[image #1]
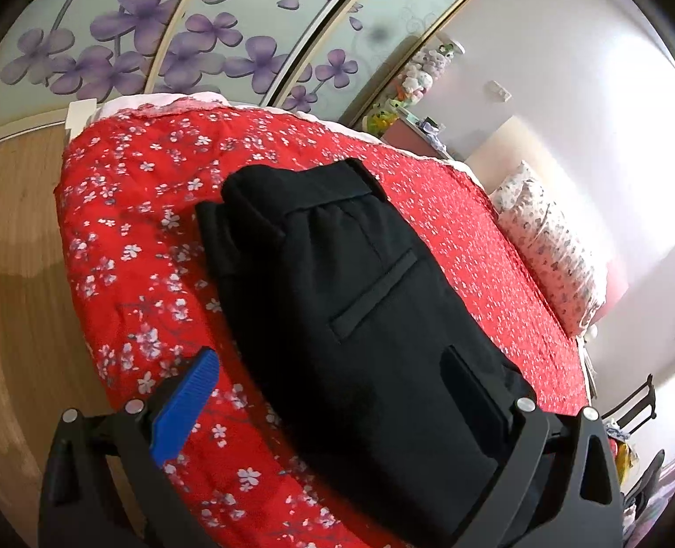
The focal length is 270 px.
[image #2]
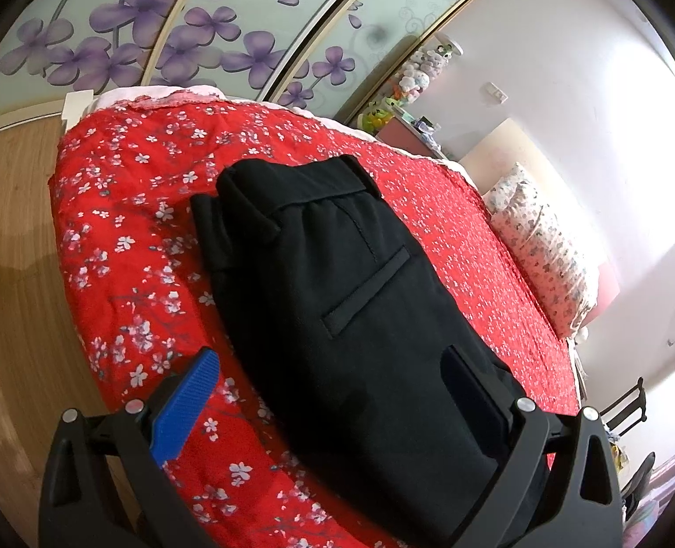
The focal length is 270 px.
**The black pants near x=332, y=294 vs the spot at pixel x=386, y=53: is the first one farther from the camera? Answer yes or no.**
No

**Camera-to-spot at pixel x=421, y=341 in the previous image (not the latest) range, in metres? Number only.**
0.172

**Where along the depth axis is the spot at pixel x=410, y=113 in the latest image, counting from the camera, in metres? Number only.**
1.752

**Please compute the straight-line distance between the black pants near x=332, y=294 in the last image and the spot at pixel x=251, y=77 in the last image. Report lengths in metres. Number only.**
1.500

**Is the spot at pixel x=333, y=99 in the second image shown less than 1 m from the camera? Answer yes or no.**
No

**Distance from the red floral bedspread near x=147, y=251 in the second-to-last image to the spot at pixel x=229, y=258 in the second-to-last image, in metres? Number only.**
0.054

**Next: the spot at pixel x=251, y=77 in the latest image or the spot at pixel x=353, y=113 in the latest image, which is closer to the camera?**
spot at pixel x=251, y=77 in the latest image

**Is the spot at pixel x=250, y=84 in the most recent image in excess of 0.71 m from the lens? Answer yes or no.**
Yes

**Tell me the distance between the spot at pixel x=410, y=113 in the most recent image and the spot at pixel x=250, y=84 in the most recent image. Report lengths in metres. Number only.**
1.206

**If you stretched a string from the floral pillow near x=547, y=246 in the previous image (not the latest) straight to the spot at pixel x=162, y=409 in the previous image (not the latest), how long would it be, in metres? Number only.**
1.271

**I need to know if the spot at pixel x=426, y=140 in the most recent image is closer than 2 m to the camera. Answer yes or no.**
Yes

